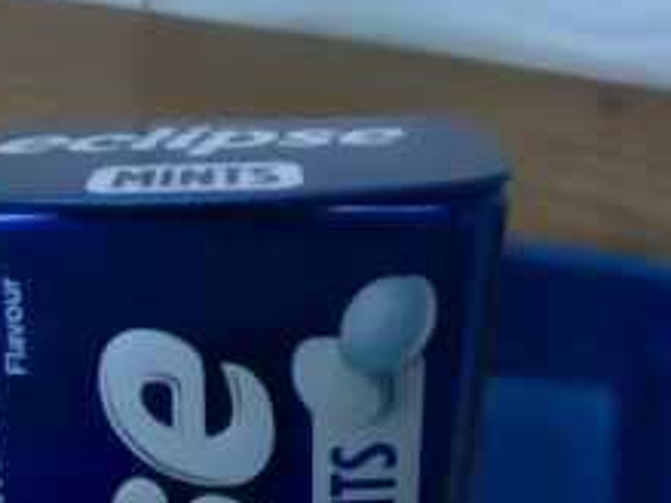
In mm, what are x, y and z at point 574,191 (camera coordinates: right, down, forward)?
(90, -22, 394)

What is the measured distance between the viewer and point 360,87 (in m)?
0.407

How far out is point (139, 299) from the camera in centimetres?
5.7

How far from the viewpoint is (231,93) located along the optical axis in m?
0.399

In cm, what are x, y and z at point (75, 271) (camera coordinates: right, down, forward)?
(-1.5, 0.1, 5.6)

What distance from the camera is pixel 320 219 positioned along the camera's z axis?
5.6cm

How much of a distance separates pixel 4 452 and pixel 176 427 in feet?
0.035

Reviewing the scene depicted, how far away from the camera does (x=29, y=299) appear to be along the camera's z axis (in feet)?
0.185

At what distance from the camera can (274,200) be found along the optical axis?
5.6 cm

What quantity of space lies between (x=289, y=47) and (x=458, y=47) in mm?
68

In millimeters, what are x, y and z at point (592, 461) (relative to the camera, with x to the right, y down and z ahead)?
(85, 70, 339)

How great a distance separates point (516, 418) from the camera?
34.4cm

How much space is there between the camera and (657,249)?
1.266ft

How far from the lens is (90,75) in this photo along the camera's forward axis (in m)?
0.396

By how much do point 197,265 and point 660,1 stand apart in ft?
1.165

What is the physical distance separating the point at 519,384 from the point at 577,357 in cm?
2.7
